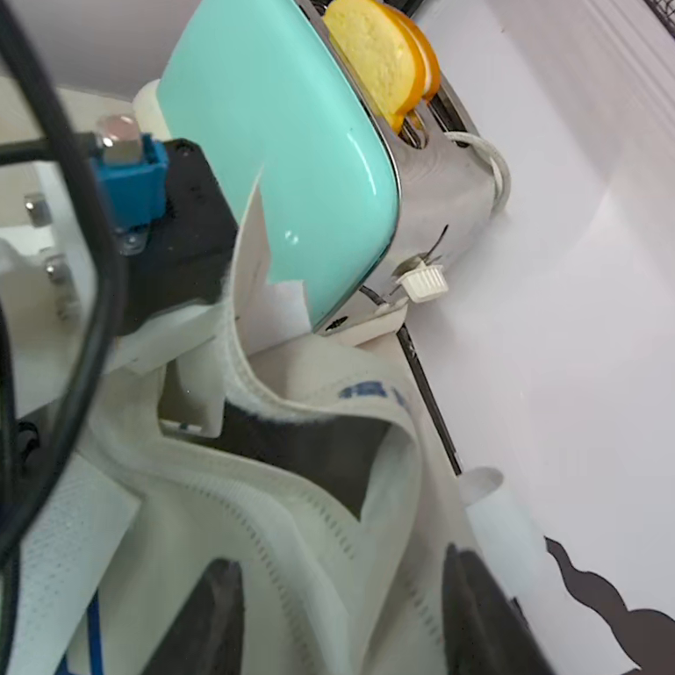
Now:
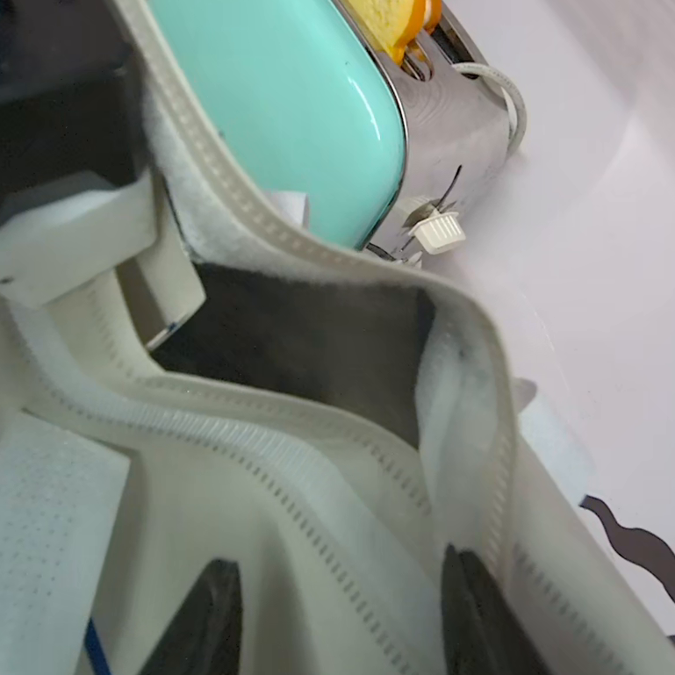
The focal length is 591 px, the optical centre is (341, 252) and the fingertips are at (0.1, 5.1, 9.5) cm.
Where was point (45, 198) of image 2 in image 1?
[168, 311]
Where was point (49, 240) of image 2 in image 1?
[167, 335]
